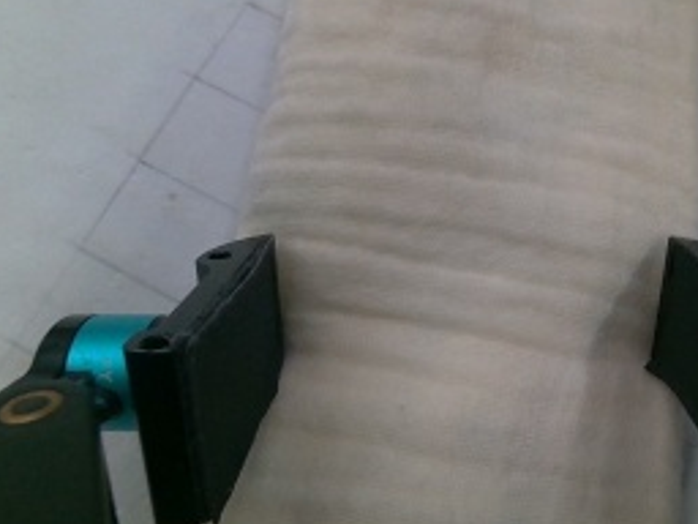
Query: Does the camera see point (x=31, y=214) from a shorter distance than point (x=647, y=197)? Write 1 for yes and 0 for no.
Result: 0
Query: Tell me the distance from the viewpoint to the cloth at (x=475, y=260). (in millimetres) Just the number.
Result: 91
Query: nearer the camera? point (x=208, y=394) or point (x=124, y=282)
Result: point (x=208, y=394)
Query: In this picture, how far from the camera is point (x=388, y=31), in millimetres? Just the number.
Result: 100
